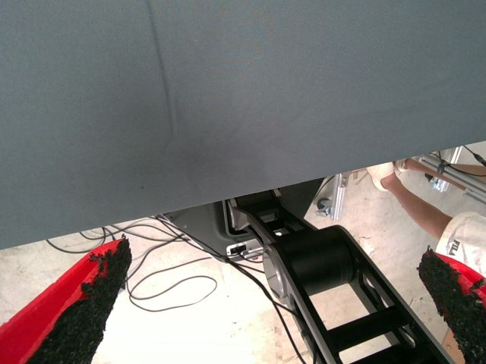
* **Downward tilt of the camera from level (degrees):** 58
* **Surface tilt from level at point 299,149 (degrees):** 0
